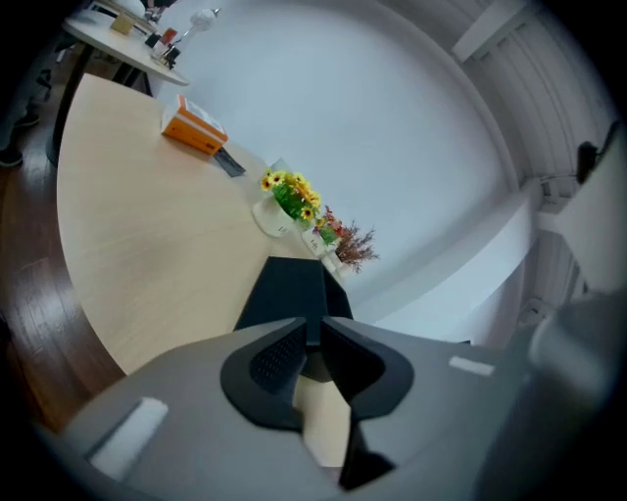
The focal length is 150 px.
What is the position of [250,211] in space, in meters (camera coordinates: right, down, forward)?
(-0.166, -0.097, 0.365)

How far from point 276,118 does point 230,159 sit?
68.3 cm

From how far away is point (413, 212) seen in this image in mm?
846

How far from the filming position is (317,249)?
25.06 inches

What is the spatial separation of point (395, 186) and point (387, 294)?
726 mm

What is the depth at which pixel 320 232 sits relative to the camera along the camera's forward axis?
612mm

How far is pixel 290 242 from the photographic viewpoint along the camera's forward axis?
49.5 cm

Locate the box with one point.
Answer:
(288,288)

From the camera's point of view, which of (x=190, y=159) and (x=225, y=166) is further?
(x=225, y=166)

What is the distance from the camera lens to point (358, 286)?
3.366 feet

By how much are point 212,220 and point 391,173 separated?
97.9 centimetres

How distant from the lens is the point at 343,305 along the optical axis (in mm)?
338

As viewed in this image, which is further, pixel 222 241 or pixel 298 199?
pixel 298 199

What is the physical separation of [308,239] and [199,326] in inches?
20.53

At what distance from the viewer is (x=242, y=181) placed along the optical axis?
41.9 centimetres

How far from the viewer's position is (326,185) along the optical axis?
878 millimetres

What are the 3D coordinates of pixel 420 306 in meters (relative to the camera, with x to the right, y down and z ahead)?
(0.671, 0.365, 0.769)

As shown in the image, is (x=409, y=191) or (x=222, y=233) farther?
(x=409, y=191)
